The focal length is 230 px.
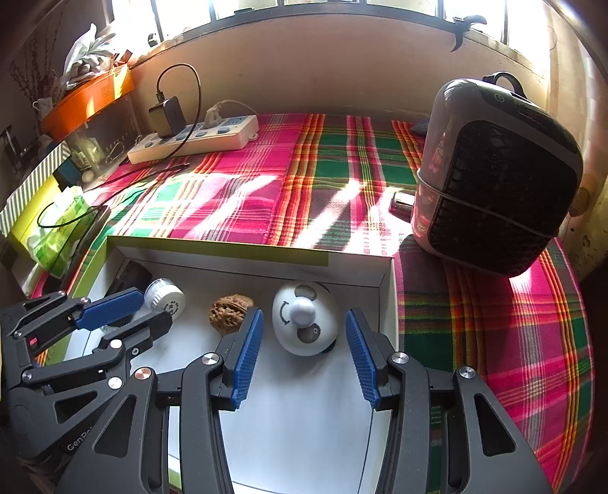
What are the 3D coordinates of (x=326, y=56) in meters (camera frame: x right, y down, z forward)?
(0.042, -0.339, 0.291)

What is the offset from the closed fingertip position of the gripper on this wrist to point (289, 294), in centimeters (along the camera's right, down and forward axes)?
(-0.8, -1.4, 0.0)

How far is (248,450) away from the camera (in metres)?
0.096

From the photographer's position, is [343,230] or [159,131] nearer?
[343,230]

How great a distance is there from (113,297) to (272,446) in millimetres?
139

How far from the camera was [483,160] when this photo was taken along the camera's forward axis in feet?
0.291

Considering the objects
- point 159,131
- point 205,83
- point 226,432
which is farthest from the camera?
point 205,83

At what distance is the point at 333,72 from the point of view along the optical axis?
12.33 inches

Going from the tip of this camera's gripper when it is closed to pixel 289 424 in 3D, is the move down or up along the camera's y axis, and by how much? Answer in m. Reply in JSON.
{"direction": "down", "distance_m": 0.058}

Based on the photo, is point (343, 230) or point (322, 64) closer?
point (343, 230)

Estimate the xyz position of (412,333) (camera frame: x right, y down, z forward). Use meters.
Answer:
(0.070, 0.050, 0.132)

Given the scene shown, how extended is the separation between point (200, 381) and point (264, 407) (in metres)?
0.067

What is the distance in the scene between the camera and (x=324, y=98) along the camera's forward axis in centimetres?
35.4

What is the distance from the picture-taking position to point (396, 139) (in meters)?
0.287

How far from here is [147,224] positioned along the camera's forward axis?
215mm

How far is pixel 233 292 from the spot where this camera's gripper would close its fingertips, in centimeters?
5.8

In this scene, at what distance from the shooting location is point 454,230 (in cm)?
12.8

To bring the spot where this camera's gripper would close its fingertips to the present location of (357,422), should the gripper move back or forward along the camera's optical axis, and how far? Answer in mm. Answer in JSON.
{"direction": "back", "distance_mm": 27}

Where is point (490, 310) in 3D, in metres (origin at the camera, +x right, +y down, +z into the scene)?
(0.142, 0.042, 0.131)

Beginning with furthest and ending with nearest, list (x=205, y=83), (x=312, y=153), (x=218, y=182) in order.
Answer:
(x=205, y=83) → (x=312, y=153) → (x=218, y=182)

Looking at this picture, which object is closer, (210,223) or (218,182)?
(210,223)

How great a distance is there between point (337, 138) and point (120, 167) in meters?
0.423

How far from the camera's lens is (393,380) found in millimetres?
70

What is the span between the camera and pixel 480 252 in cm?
12.8

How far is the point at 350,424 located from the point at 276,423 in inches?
1.63

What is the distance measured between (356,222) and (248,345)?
0.139 m

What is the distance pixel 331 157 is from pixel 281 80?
0.231 meters
